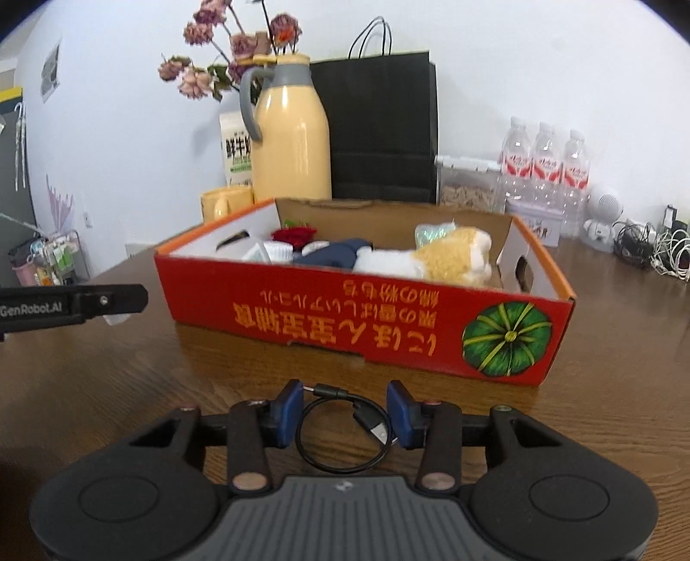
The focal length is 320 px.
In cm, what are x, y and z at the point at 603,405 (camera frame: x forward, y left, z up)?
(17.2, -18.9, -6.9)

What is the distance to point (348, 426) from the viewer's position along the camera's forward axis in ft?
0.593

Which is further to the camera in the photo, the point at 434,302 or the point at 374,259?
the point at 374,259

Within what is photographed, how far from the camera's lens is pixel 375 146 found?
1.777 feet

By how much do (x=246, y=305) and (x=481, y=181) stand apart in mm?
446

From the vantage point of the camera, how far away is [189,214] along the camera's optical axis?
0.931 meters

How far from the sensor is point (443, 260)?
0.743 feet

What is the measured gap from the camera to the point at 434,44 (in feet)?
1.555

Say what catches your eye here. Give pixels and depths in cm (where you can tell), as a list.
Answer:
- coiled black cable [345, 432]
- wooden table [108, 380]: 20.9 cm

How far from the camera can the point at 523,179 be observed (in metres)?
0.512

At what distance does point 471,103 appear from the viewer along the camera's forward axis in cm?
51.8

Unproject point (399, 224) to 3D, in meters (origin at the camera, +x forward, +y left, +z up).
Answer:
(0.397, -0.068, 0.112)

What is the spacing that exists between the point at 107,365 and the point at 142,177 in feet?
3.419

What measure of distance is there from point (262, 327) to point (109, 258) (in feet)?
4.941

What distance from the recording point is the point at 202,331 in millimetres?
270

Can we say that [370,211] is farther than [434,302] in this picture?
Yes

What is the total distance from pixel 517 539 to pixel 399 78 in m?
0.619

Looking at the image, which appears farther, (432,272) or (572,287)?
(572,287)
